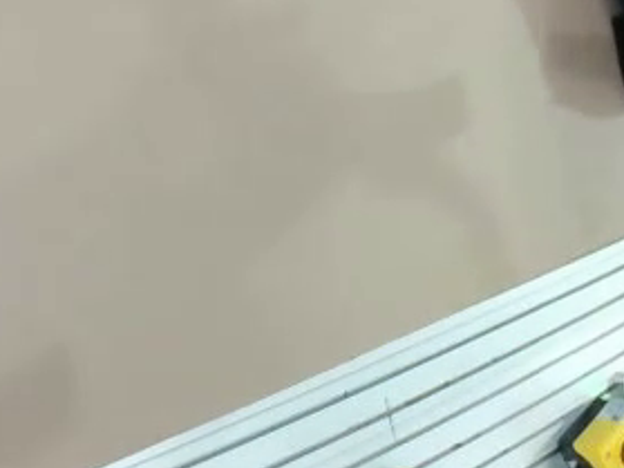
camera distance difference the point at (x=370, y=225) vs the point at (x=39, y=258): 10.6 centimetres.
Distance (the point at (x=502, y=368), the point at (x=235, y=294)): 37.7 centimetres.
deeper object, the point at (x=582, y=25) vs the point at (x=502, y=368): The point at (x=502, y=368).
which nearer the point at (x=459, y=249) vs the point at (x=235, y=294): The point at (x=235, y=294).
